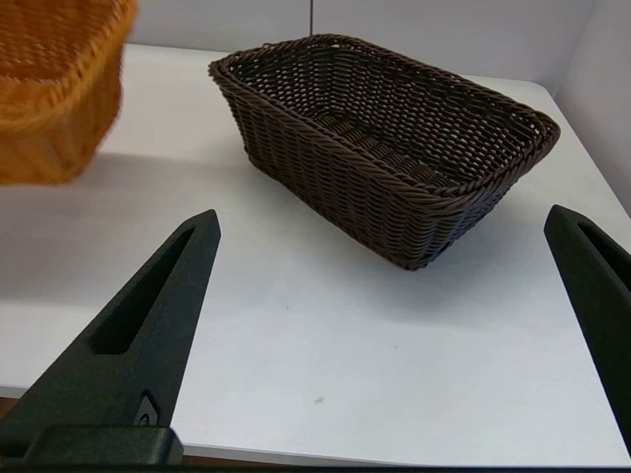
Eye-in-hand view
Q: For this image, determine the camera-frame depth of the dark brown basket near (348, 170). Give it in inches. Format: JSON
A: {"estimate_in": 12.5}
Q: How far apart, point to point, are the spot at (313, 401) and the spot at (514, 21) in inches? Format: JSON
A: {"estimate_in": 23.7}
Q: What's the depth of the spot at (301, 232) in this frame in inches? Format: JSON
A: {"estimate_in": 15.3}
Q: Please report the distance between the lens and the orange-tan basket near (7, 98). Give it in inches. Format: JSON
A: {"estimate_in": 17.0}
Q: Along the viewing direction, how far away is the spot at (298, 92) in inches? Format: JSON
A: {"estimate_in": 19.3}
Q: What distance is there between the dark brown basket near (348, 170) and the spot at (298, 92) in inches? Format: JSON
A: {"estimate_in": 8.4}
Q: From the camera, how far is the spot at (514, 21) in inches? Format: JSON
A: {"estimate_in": 23.4}
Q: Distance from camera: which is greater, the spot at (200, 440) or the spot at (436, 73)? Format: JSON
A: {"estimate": "spot at (436, 73)"}
